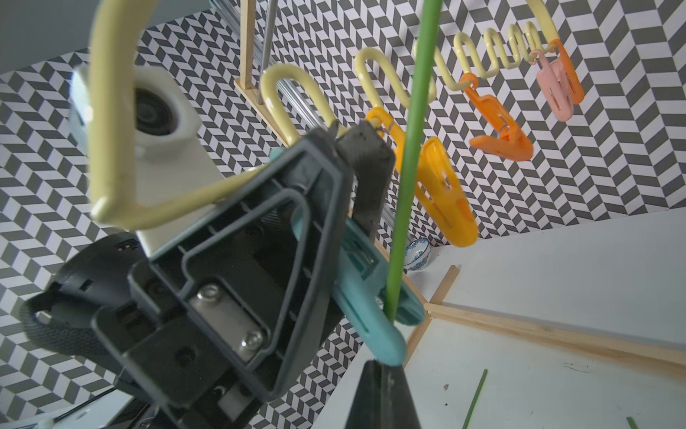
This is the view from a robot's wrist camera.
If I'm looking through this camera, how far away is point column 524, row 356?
Point column 524, row 356 sits about 34.4 centimeters away.
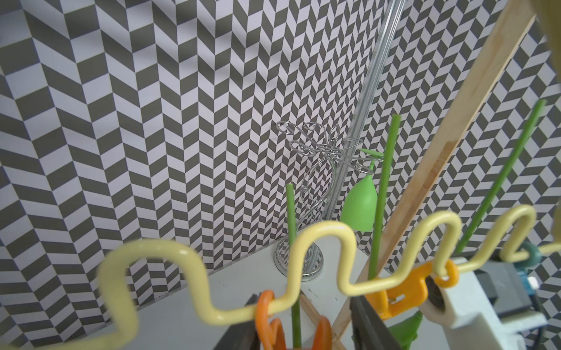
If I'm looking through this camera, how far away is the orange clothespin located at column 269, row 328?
The orange clothespin located at column 269, row 328 sits about 7.3 centimeters away.
